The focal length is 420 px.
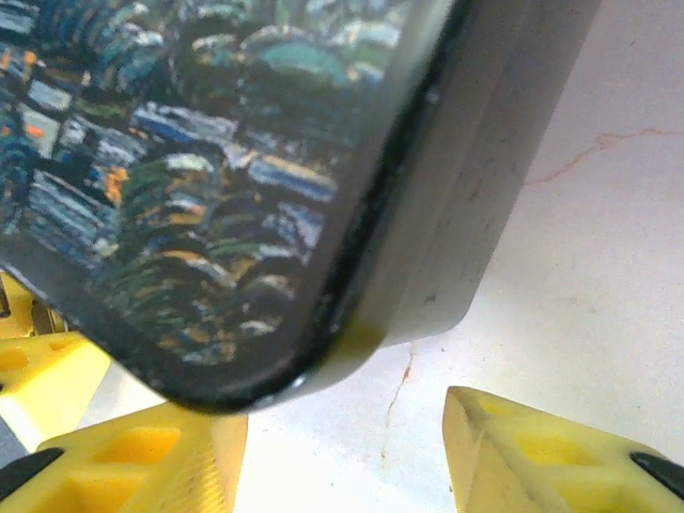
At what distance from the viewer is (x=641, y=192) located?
0.310 feet

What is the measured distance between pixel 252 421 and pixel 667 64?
145 millimetres

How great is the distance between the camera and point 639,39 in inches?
3.87

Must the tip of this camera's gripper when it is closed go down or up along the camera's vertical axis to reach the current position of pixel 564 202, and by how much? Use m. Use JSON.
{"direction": "up", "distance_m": 0.047}

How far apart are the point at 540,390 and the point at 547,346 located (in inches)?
0.41

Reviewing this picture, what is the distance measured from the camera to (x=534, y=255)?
10.3 centimetres

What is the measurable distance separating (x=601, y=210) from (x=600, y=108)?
0.98 inches

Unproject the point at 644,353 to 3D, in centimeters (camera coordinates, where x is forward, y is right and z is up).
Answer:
(9.1, 6.7, -2.2)

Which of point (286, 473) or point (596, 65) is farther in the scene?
point (286, 473)

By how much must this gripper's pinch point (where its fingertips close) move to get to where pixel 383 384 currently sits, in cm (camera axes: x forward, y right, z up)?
(2.2, 1.1, -0.2)

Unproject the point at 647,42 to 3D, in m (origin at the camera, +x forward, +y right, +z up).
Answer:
(0.097, 0.072, 0.050)

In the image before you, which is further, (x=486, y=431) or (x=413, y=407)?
(x=413, y=407)

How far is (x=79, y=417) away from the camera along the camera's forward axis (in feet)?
0.43

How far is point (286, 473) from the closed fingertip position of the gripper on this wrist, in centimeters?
4.7

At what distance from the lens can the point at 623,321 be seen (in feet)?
0.31

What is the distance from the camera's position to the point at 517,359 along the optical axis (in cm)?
10.2

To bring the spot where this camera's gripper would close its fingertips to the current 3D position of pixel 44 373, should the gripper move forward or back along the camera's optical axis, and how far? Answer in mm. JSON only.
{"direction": "forward", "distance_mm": 24}

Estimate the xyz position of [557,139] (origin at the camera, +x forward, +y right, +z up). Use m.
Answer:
(0.103, 0.054, 0.029)

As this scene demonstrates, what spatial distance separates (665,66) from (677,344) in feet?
0.21

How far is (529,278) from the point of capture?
103mm

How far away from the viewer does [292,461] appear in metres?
0.12

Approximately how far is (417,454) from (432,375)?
0.02 metres

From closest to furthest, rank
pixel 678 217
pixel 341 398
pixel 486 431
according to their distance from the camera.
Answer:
pixel 486 431 < pixel 678 217 < pixel 341 398

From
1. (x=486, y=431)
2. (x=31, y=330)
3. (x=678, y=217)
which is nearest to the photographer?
(x=486, y=431)

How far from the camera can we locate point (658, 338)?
3.55 inches

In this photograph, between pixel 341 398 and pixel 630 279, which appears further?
pixel 341 398

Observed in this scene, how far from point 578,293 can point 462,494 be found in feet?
0.17
